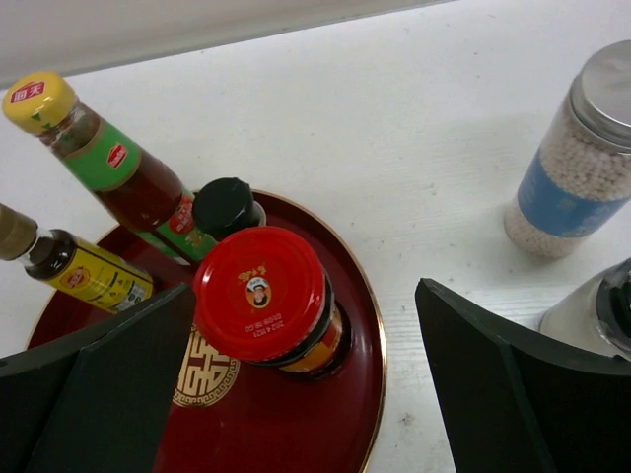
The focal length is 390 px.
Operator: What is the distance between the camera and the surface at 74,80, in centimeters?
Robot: 51.2 centimeters
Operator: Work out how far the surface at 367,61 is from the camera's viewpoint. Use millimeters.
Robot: 421 millimeters
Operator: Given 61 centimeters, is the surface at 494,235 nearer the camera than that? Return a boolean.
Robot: true
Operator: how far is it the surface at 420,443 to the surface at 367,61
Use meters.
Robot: 0.370 meters
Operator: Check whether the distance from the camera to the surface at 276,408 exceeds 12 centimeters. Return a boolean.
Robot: true
